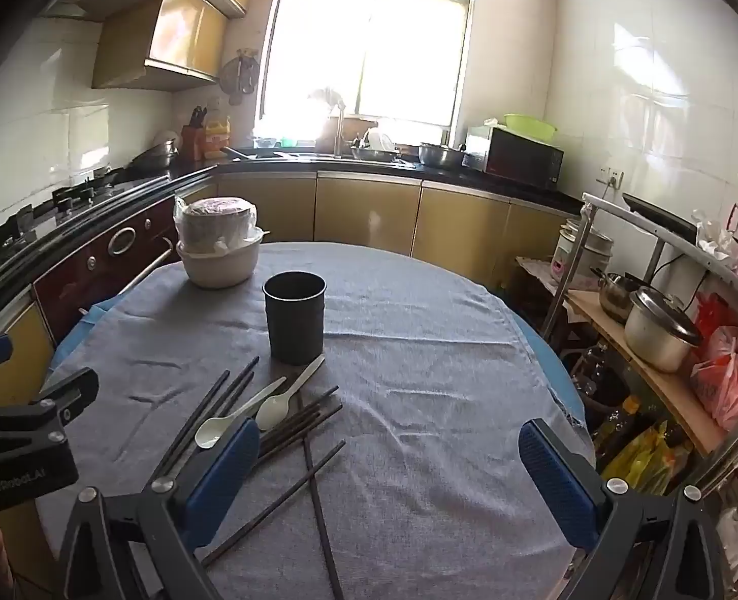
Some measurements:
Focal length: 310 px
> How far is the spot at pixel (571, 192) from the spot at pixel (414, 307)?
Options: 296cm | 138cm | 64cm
138cm
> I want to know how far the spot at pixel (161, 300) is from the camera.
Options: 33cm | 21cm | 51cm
51cm
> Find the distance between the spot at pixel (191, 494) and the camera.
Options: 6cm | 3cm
6cm
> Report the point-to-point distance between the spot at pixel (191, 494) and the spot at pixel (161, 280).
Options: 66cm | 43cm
66cm
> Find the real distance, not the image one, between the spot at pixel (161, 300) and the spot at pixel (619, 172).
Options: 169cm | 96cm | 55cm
169cm
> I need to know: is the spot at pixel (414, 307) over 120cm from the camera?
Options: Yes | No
No
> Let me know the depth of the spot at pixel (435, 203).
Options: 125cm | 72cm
125cm
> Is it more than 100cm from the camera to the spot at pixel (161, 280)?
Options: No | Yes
No
